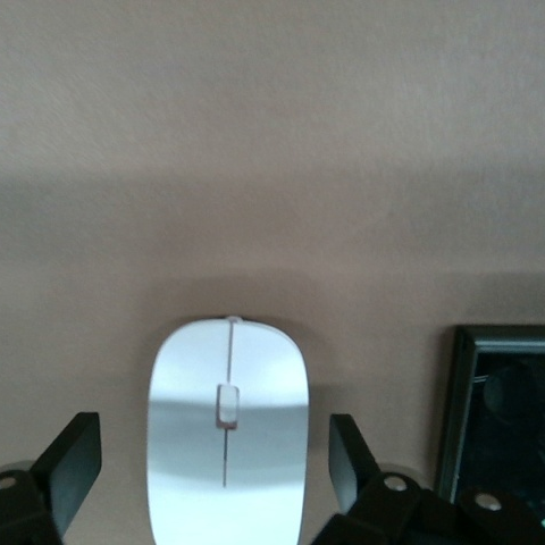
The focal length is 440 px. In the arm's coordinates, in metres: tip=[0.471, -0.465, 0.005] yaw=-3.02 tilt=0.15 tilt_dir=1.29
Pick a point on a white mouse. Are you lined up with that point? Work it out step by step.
White mouse: pixel (229, 437)
Spot straight below the gripper: (214, 443)
Error right in the picture ≈ 0.007 m
Error up in the picture ≈ 0.009 m
Picture right, in the arm's axes = (cos(yaw), sin(yaw)) = (cos(-3.02), sin(-3.02)) = (-0.993, -0.121)
Picture up, in the arm's axes = (-sin(yaw), cos(yaw)) = (0.121, -0.993)
Move = error right × picture right + error up × picture up = 0.007 × (-0.993, -0.121) + 0.009 × (0.121, -0.993) = (-0.006, -0.010) m
Goal = tip + move = (0.471, -0.465) + (-0.006, -0.010) = (0.465, -0.475) m
Distance to move = √((-0.006)² + (-0.010)²) = 0.012 m
Lined up (within 0.02 m)? 0.012 < 0.02, so yes
